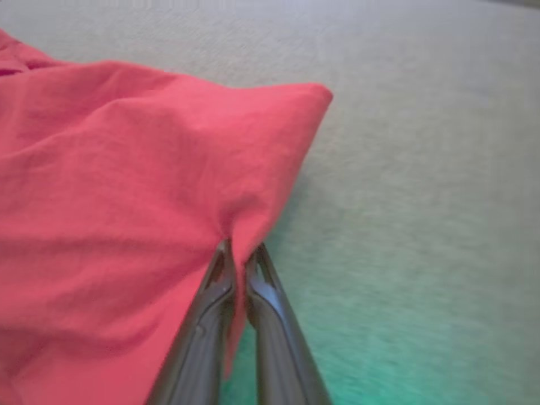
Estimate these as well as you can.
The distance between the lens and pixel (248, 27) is 23 centimetres.
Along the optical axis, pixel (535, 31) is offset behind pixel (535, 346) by 11 centimetres.
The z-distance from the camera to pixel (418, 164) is 14 centimetres.
